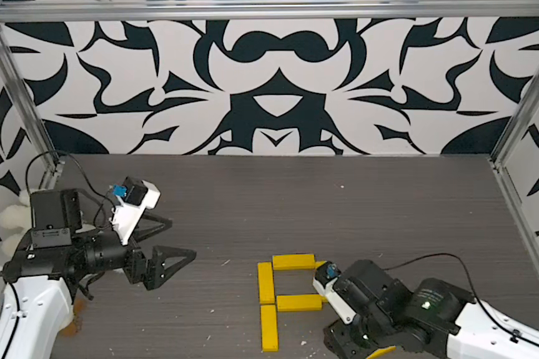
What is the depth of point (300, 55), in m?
1.059
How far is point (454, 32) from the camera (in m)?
1.010
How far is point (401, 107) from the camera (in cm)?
116.4
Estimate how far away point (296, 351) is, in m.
0.909
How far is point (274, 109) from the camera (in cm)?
116.2
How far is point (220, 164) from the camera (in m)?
1.248
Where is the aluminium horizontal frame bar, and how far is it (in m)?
(90, 8), 0.944 m
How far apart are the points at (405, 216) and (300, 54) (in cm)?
46.5
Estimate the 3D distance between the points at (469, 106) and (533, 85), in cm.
13.8
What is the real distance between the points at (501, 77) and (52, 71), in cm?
102.4
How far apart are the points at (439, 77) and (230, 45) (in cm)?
49.2
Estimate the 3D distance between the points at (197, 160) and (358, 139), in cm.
42.3
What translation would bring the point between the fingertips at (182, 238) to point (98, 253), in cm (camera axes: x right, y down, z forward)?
-10.4, 1.5, -9.3
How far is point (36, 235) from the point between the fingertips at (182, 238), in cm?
22.0
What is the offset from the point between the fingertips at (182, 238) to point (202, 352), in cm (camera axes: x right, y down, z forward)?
1.4, 22.8, 14.7
